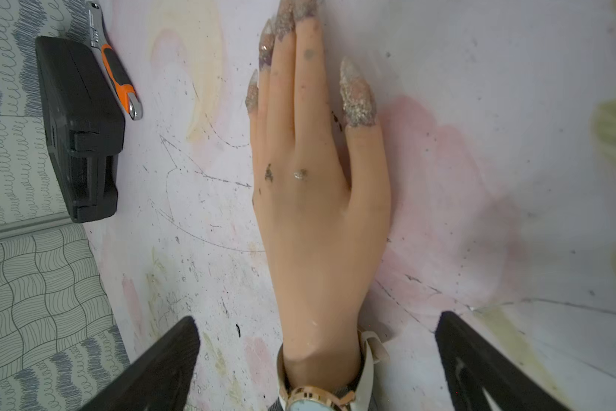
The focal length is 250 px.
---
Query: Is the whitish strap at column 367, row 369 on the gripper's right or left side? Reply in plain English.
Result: Should be right.
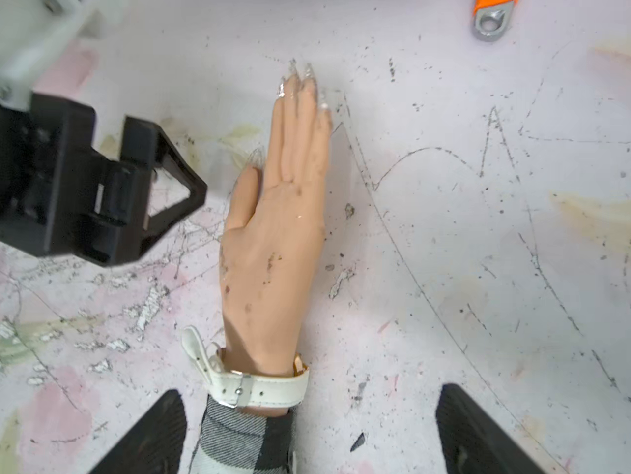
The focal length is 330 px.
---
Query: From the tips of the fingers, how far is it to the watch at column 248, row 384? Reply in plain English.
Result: 9.5 centimetres, roughly.
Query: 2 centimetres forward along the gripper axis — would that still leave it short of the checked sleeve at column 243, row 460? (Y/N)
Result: Y
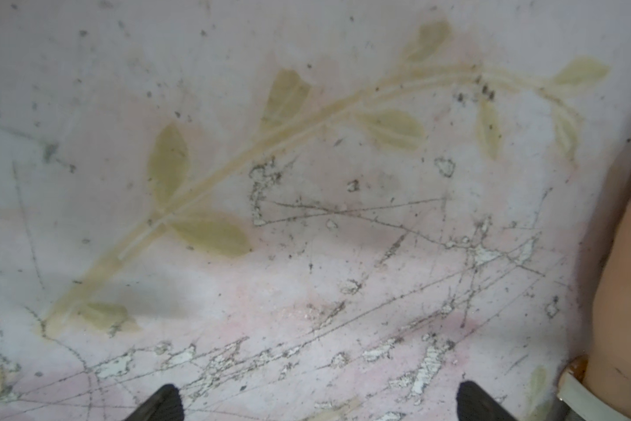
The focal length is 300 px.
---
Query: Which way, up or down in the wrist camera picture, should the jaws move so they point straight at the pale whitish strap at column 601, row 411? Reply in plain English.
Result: Looks like down.
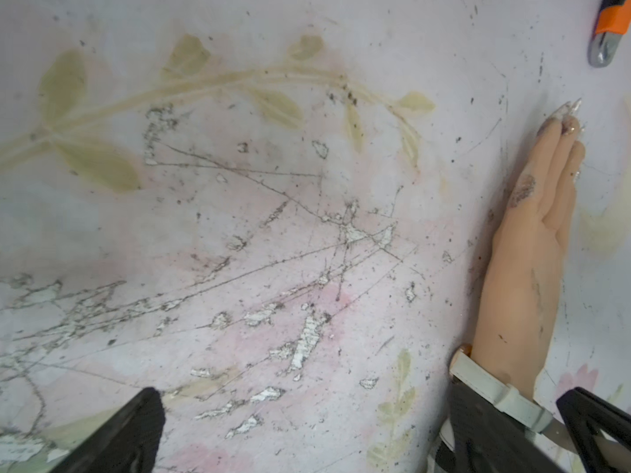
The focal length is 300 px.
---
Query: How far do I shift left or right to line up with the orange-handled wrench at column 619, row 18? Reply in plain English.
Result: 24.5 centimetres to the right or so.
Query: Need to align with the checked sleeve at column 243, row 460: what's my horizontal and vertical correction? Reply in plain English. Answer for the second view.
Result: 3.4 centimetres to the left and 9.4 centimetres down.
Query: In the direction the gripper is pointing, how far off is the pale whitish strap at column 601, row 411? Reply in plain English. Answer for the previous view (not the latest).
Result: 4.2 centimetres forward.
